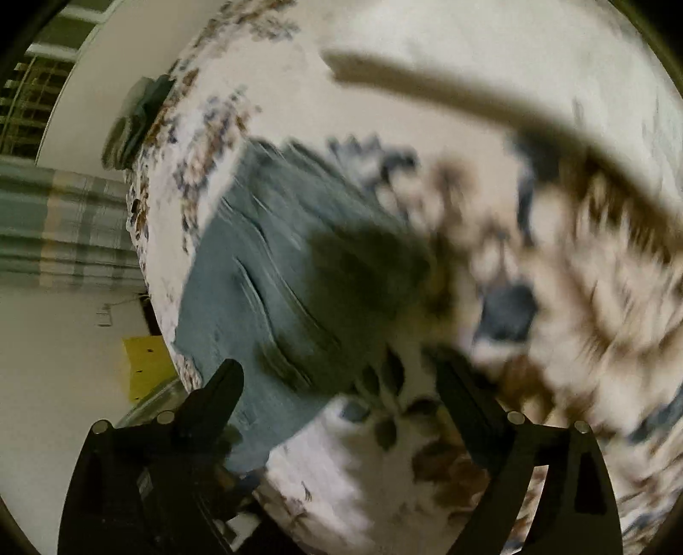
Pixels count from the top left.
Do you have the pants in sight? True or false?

true

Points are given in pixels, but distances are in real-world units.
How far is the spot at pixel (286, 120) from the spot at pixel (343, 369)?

276 mm

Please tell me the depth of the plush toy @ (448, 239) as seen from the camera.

no plush toy visible

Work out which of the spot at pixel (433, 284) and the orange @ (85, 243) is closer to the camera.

not in this picture

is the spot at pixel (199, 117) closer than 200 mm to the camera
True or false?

false

